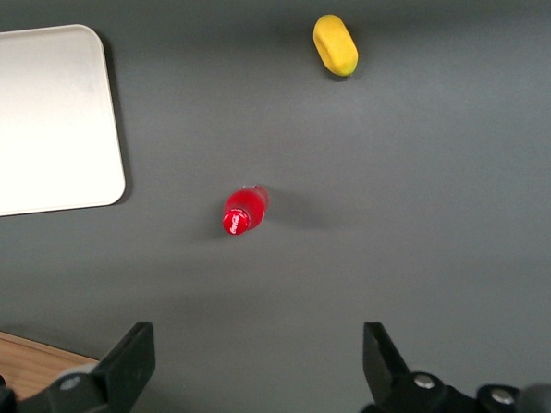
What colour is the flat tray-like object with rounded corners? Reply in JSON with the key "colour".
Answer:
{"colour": "white"}
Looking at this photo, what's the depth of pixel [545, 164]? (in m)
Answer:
Around 0.544 metres.
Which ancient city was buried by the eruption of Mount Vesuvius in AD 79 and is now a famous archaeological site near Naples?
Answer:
Pompeii was buried by the eruption of Mount Vesuvius in AD 79.
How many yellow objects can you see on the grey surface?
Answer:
There is one yellow object on the grey surface.
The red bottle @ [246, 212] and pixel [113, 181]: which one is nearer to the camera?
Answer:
The red bottle @ [246, 212].
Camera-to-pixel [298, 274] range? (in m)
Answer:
Around 0.577 metres.
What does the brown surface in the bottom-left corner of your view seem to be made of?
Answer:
It seems to be made of wood.
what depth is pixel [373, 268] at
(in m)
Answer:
Around 0.574 metres.
